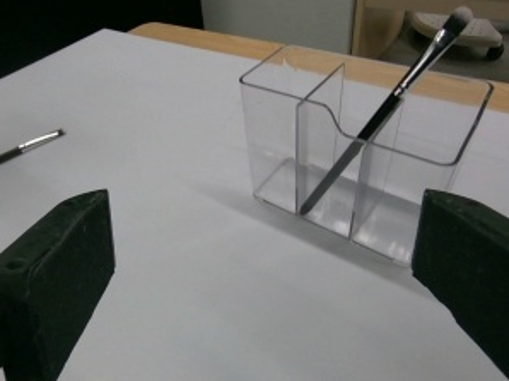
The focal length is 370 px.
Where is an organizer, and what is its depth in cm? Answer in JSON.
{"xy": [315, 93], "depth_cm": 21.8}
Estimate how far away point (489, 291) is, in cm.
7.5
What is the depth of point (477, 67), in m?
1.54
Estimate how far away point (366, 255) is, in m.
0.24
